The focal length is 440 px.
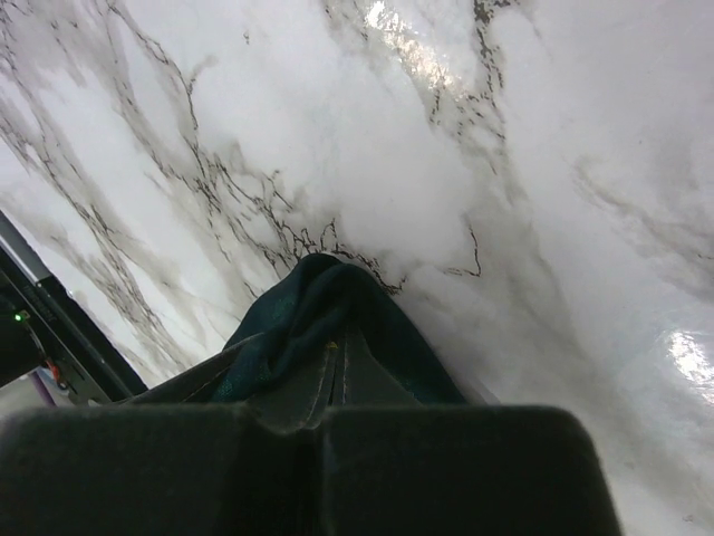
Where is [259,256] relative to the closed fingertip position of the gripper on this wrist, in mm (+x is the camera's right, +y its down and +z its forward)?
(-32, -25, 16)

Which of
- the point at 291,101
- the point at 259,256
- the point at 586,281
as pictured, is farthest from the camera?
the point at 259,256

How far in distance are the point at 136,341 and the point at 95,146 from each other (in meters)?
0.122

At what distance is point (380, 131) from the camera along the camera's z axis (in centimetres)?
11.5

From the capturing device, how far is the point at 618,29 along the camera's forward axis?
0.080m

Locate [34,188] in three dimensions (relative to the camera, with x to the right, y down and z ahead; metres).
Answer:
(-0.184, -0.046, 0.244)

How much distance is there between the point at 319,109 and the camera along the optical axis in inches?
4.79

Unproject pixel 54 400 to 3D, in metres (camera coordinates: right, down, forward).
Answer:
(-0.286, 0.122, 0.405)

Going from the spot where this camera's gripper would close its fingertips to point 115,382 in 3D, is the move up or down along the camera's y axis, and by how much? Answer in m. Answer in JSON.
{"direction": "down", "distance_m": 0.063}

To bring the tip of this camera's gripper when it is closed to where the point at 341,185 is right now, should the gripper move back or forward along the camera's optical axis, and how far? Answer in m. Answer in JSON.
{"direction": "back", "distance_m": 0.020}

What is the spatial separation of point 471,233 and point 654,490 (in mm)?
88

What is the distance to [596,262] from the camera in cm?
10.1

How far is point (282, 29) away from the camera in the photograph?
0.116m

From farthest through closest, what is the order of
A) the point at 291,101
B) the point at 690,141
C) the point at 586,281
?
the point at 291,101
the point at 586,281
the point at 690,141

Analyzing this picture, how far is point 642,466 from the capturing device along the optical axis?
118 millimetres

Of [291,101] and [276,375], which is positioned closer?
[276,375]

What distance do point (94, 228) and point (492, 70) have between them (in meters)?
0.215

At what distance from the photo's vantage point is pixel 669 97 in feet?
0.263

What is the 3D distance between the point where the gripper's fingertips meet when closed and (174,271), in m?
0.099

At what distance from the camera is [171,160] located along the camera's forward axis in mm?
167

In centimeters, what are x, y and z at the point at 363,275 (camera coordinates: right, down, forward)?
(0.1, 0.2, 14.0)

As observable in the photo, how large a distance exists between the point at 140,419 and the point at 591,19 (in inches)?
3.80

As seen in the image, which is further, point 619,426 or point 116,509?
point 619,426

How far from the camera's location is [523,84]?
92 millimetres

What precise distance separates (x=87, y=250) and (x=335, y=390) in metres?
0.218

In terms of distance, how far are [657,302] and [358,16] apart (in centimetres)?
9.6

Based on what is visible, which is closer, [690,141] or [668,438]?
[690,141]
